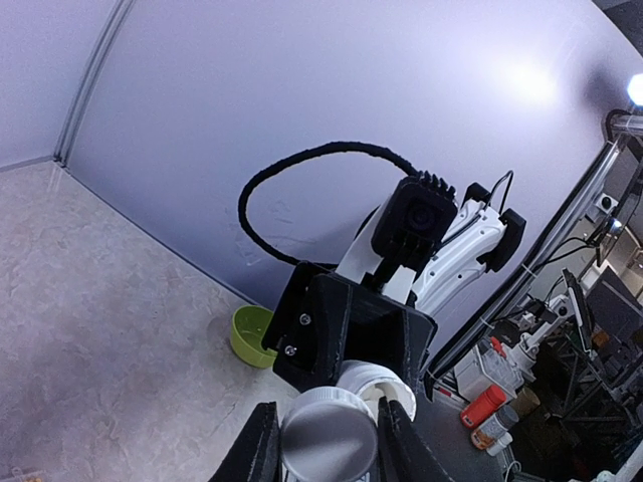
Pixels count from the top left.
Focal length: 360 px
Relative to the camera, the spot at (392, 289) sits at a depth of 22 centimetres.
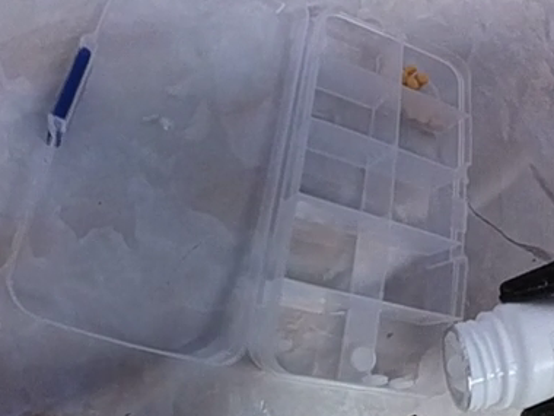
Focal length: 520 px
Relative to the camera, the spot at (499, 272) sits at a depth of 19 centimetres.
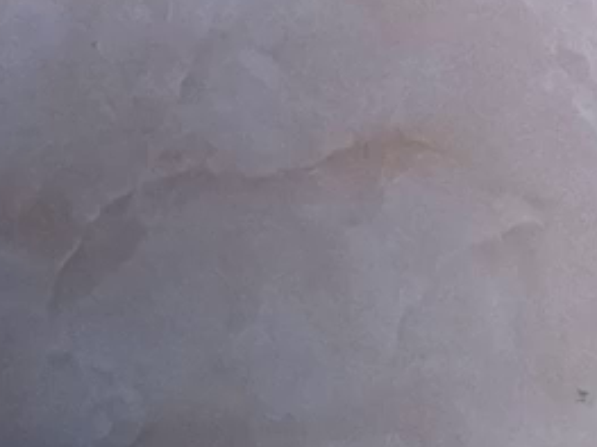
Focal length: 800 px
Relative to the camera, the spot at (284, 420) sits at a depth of 11 centimetres.
